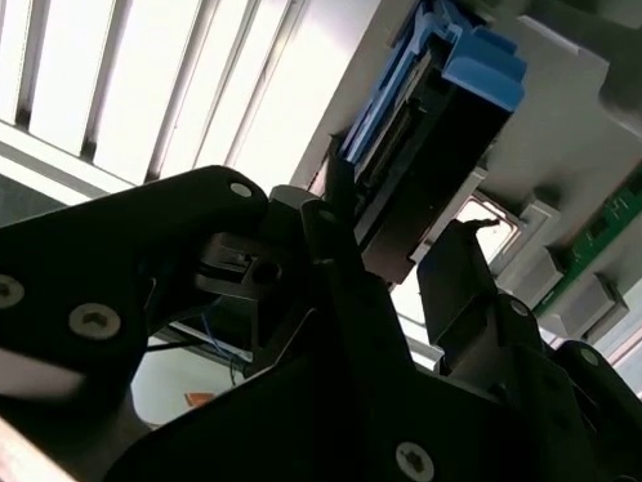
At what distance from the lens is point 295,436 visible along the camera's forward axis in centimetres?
6.8

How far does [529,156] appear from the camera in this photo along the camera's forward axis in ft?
0.841

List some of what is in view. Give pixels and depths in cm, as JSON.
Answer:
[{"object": "disk", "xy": [438, 138], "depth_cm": 11.3}]

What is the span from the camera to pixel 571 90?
9.33 inches

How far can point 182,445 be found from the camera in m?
0.062

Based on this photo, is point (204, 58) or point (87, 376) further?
point (204, 58)

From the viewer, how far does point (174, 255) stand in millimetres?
95

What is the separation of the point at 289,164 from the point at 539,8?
0.478 feet

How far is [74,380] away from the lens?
0.063m

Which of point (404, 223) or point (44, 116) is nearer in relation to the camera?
point (404, 223)

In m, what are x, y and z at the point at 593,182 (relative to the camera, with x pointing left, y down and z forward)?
(-0.142, -0.031, 0.257)

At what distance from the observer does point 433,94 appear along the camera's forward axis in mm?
109

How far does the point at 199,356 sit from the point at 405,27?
1.249 m

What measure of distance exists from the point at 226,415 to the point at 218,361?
133.5 centimetres

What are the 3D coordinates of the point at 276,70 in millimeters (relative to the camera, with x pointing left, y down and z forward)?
(22, -87, 263)

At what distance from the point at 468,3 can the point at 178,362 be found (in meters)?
1.305

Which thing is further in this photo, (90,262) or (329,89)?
(329,89)

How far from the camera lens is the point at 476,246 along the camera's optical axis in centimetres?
13.6
